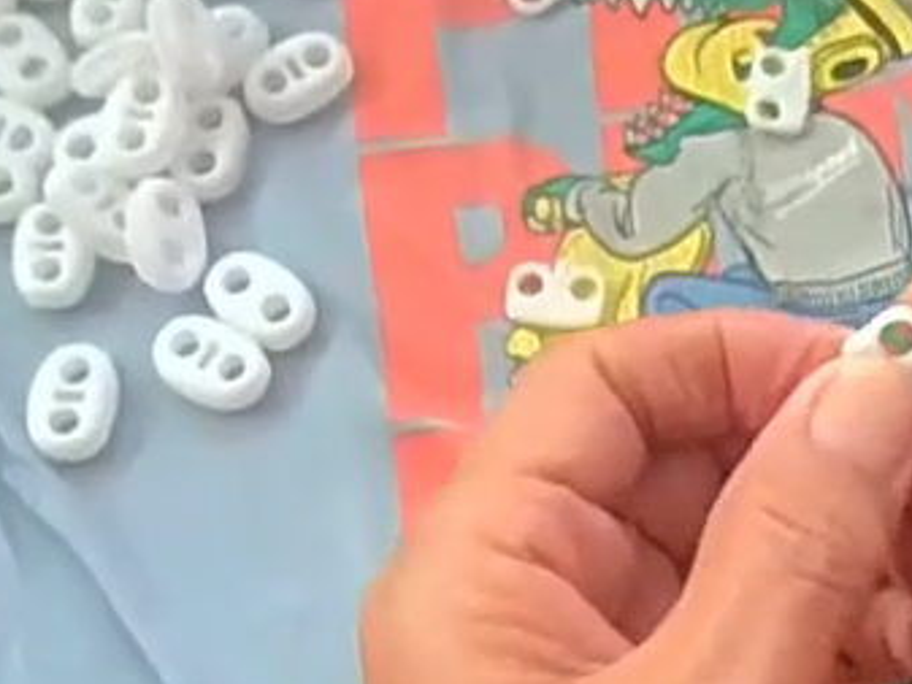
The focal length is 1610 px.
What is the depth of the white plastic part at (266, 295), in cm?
30.5
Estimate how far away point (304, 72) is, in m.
0.317
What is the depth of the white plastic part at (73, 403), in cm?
29.8
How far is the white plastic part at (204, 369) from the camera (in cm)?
30.1
